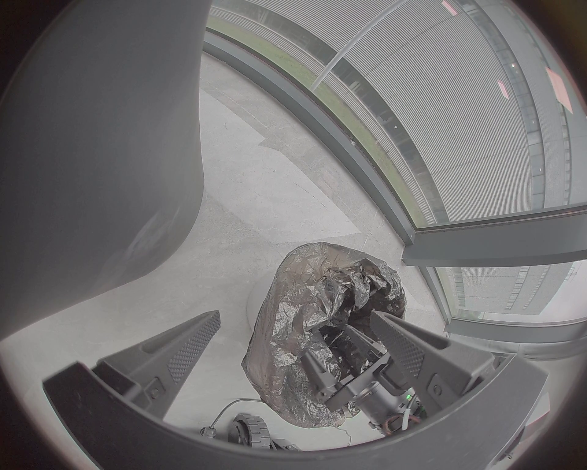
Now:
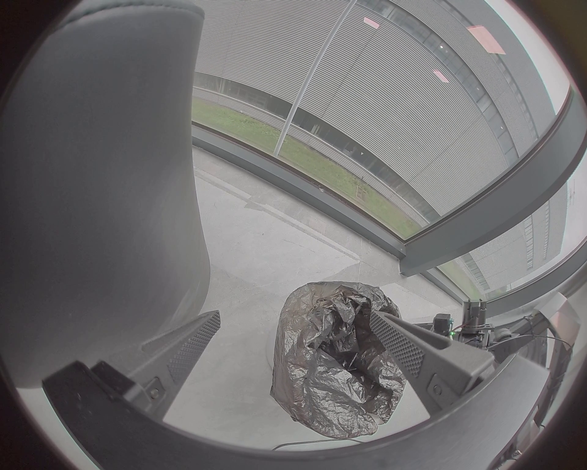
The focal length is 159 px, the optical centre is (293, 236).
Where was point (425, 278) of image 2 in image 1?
[420, 274]
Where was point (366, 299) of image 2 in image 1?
[386, 284]
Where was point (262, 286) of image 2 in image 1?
[259, 231]
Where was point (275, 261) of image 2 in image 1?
[280, 205]
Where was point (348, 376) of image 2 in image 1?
[329, 355]
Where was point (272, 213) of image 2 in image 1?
[290, 150]
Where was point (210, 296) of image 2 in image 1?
[197, 228]
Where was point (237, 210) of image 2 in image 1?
[250, 137]
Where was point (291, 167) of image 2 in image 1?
[325, 107]
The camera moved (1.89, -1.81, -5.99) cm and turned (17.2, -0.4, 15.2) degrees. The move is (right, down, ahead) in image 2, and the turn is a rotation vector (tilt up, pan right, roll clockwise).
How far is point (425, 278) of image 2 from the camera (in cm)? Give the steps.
In image 1: (420, 274)
Lens distortion: too large to triangulate
Depth by eye ~ 64.8 cm
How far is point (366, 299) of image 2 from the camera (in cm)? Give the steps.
In image 1: (386, 284)
Lens distortion: too large to triangulate
Depth by eye ~ 19.6 cm
